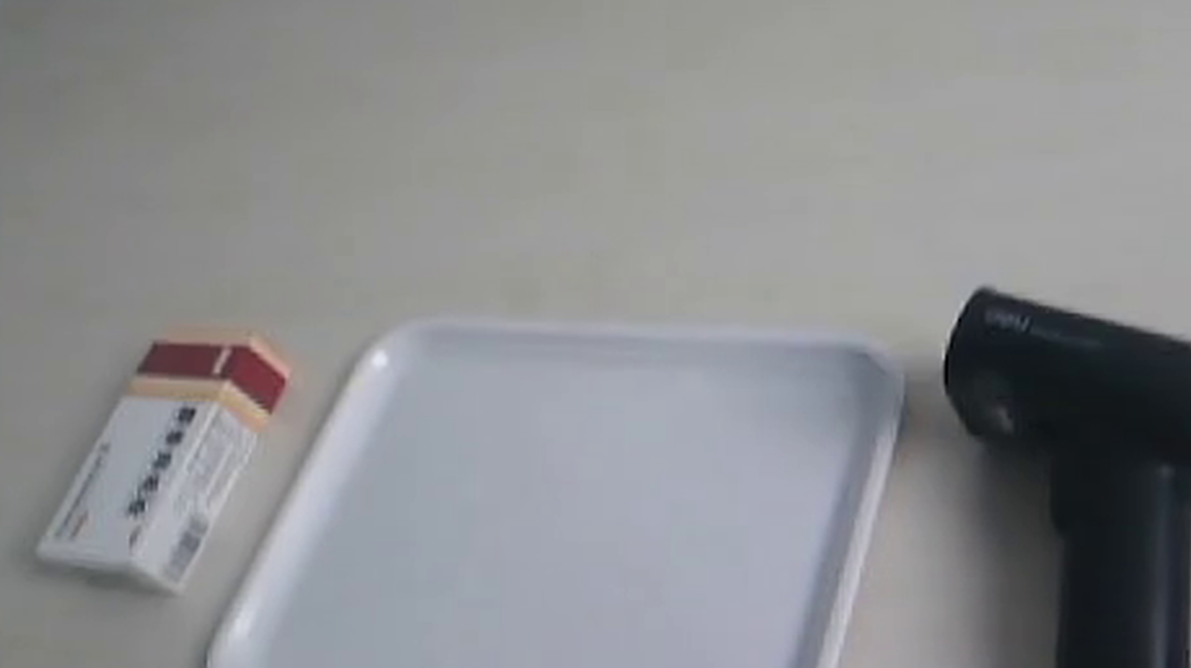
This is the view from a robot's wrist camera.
direction to move the scanner to reach the box at pixel column 161, row 459, left or right: left
direction to move the tray at pixel column 570, row 537 to reach the box at pixel column 161, row 459, left or right: left
